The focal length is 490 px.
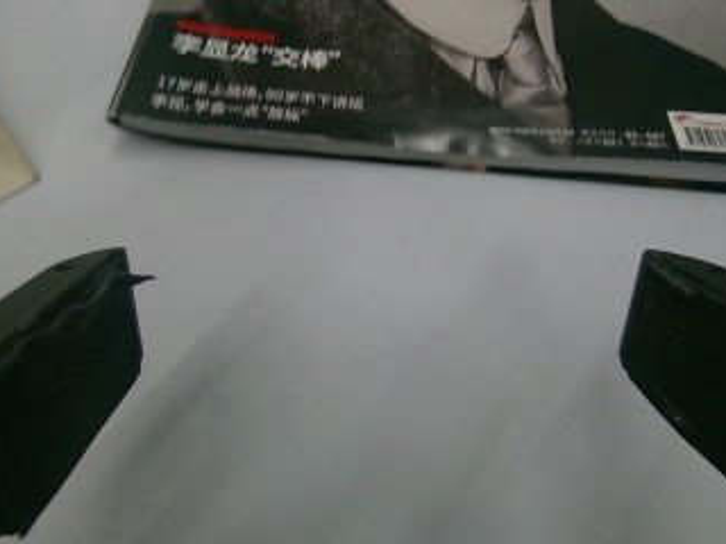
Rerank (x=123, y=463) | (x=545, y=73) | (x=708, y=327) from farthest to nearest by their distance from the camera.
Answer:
1. (x=545, y=73)
2. (x=123, y=463)
3. (x=708, y=327)

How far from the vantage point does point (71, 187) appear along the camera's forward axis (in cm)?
13.4

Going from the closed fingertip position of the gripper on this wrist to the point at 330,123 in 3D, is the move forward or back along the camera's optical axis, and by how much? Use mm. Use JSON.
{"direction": "forward", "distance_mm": 28}

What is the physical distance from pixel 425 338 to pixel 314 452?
0.037 meters

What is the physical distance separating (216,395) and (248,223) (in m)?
0.046

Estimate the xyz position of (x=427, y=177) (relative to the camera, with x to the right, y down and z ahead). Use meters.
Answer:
(0.018, -0.026, 0.139)

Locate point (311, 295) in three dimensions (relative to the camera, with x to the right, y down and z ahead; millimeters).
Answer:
(-13, 6, 124)

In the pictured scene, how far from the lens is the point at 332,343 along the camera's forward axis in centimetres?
11.9

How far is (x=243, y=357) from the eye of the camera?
117 mm

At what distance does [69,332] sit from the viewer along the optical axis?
6.6 cm

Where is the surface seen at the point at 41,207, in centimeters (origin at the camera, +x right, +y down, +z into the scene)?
(-8.7, -1.8, 13.1)

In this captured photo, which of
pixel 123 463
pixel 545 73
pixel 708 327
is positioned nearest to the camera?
pixel 708 327

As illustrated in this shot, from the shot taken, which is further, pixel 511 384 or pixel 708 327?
pixel 511 384

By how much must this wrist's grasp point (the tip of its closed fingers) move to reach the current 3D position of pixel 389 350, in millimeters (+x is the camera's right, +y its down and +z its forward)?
(0, 11, 6)

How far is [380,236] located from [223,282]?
1.66 inches

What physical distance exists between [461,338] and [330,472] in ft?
0.144

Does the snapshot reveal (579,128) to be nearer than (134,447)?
No

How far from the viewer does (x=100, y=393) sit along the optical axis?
73 millimetres

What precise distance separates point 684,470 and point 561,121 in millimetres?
96

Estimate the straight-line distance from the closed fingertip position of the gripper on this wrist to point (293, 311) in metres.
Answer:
0.025

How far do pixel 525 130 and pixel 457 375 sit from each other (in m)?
0.075

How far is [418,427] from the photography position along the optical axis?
4.43 inches

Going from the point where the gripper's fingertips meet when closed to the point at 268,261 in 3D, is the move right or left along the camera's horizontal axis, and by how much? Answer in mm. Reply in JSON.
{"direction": "left", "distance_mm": 31}

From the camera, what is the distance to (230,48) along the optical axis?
15.0 centimetres

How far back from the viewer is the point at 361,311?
12.3 cm

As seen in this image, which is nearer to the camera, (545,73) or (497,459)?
(497,459)

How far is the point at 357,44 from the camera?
0.155 m
